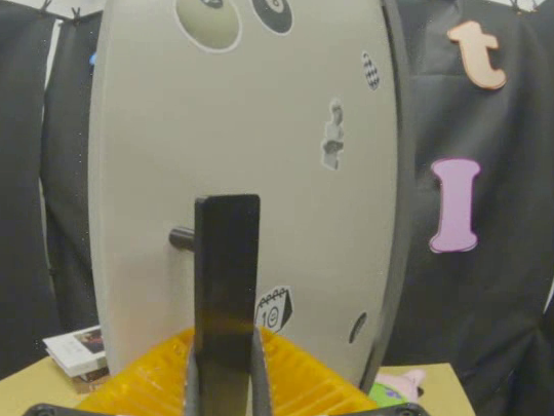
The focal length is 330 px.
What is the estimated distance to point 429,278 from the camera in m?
0.947

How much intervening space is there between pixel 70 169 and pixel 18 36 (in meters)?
0.654

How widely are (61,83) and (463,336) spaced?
5.902 ft

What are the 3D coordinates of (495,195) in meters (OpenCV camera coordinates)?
(0.688, -0.036, 0.858)

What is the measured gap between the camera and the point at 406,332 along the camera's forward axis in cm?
98.1

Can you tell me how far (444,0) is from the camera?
2.571ft

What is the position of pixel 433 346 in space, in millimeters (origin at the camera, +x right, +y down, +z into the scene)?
(570, 548, 962)

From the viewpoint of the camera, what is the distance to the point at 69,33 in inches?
37.70

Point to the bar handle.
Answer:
[228, 308]

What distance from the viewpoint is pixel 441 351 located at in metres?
0.953

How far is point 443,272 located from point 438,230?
6.20 inches

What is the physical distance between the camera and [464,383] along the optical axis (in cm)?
92.9

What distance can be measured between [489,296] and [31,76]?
1.826 m

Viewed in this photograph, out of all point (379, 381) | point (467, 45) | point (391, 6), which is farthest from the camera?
point (467, 45)

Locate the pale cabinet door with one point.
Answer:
(243, 134)

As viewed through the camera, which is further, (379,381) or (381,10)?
(379,381)

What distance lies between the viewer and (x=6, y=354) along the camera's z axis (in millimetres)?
771

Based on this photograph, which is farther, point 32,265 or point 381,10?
point 32,265

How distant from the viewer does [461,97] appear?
84.2cm
